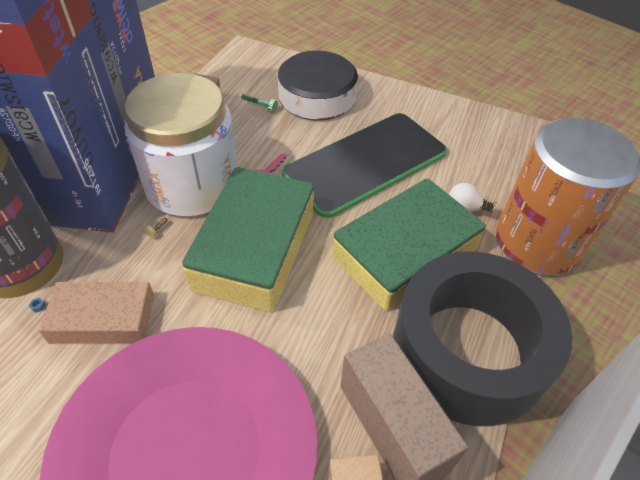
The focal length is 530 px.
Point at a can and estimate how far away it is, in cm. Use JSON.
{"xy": [317, 85], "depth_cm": 54.6}
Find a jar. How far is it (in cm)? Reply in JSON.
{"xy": [180, 141], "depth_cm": 40.9}
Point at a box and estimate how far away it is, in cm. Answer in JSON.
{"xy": [400, 412], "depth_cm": 31.7}
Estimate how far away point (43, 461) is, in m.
0.328
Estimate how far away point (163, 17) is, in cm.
69.3
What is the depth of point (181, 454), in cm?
34.3
